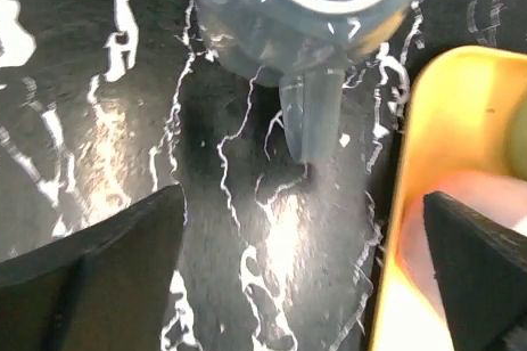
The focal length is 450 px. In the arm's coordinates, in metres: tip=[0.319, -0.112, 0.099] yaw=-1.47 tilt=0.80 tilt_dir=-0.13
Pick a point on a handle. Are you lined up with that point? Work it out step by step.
Handle: at (309, 94)
Where the gripper would land if lowered vertically: (270, 163)
Error right in the image ~ 0.004 m
Error up in the image ~ 0.036 m
Image right, in the arm's axes = (cos(yaw), sin(yaw)) = (cos(-1.47), sin(-1.47)) = (0.101, -0.995)
Image up, in the arm's axes = (-sin(yaw), cos(yaw)) = (0.995, 0.101)
Move = error right * image right + error up * image up = 0.004 * (0.101, -0.995) + 0.036 * (0.995, 0.101) = (0.036, 0.000) m
Target = tip + move = (0.319, -0.112) + (0.036, 0.000) = (0.355, -0.112) m
Distance to move = sqrt(0.036**2 + 0.000**2) = 0.036 m
Lined up (within 0.02 m)? 0.036 >= 0.02, so no
